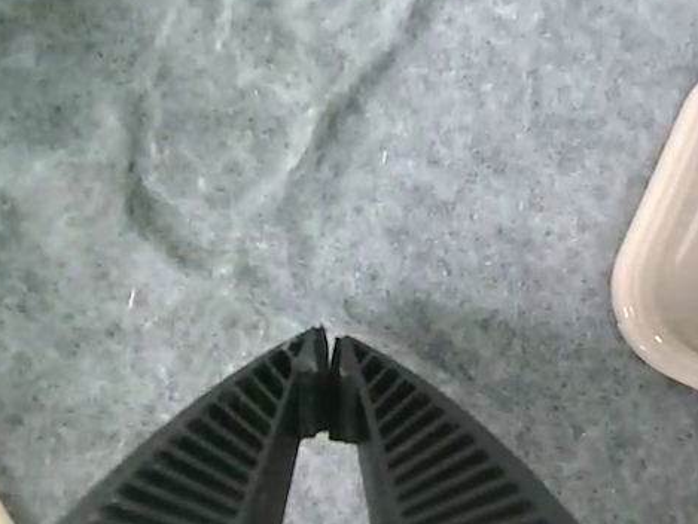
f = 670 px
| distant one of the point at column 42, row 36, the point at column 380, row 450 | The point at column 42, row 36 |
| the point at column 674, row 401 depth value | 0.140 m |
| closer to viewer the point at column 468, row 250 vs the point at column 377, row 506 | The point at column 377, row 506 |
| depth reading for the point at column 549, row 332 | 0.143 m |
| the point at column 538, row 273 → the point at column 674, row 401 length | 0.037 m |
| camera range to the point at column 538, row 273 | 0.144 m |
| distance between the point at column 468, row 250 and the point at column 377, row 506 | 0.067 m |
